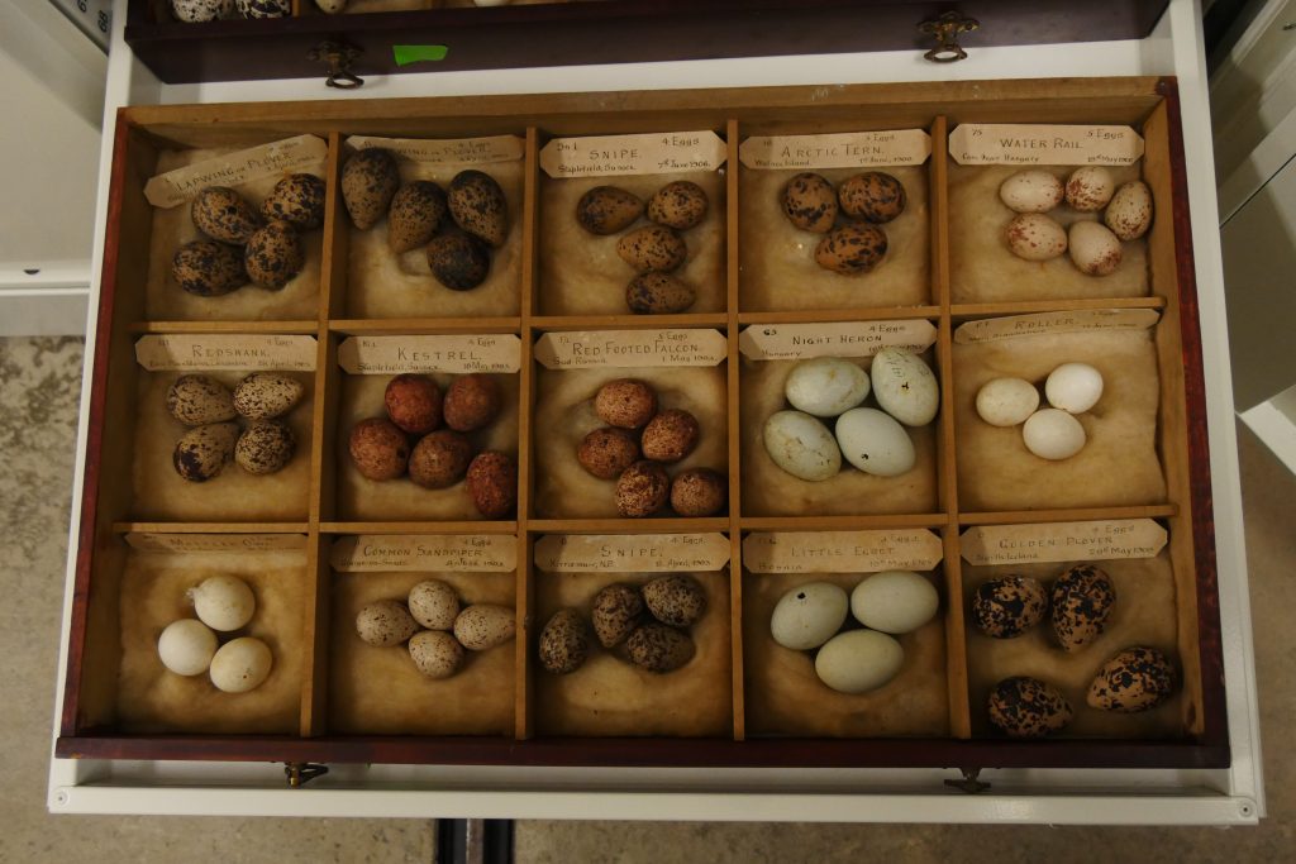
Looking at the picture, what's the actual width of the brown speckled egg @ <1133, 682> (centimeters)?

About 3.3 cm

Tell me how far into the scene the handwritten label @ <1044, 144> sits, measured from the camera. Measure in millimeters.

About 567 mm

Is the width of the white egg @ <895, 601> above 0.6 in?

Yes

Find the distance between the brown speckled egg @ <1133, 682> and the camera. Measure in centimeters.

About 51.2 cm

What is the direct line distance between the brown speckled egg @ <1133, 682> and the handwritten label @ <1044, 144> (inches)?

About 12.0 in

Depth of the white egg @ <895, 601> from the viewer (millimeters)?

About 528 mm

